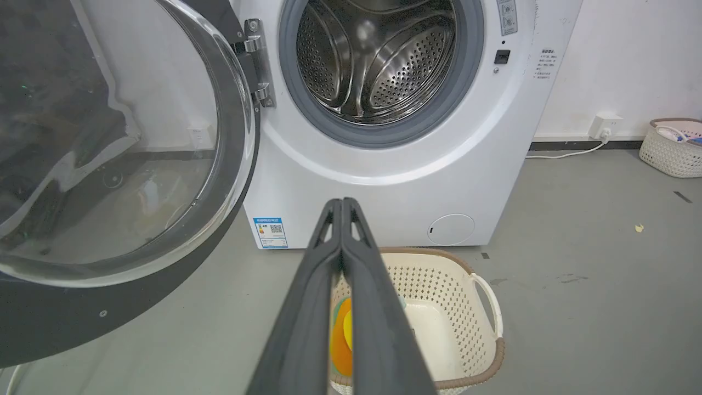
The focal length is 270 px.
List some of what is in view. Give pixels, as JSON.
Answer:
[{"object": "door", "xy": [110, 137]}]

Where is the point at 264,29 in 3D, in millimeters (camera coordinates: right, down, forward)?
(-132, -257, 420)

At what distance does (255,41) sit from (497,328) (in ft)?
1.90

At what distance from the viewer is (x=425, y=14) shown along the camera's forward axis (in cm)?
70.1

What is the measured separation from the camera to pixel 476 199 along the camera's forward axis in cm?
59.4

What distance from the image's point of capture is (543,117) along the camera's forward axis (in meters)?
1.03

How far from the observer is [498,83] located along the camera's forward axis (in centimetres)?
46.2

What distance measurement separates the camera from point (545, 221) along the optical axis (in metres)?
0.79

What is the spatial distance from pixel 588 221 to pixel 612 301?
11.25 inches

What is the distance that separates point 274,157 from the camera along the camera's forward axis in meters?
0.54

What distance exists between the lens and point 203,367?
513 mm

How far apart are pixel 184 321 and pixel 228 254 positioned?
0.19m

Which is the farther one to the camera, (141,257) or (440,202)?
(440,202)

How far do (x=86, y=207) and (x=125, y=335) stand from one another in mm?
504

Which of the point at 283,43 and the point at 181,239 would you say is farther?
the point at 283,43

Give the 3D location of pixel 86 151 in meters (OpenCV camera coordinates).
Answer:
(-0.245, -0.037, 0.242)

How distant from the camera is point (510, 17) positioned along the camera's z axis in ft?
1.31

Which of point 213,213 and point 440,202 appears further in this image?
point 440,202
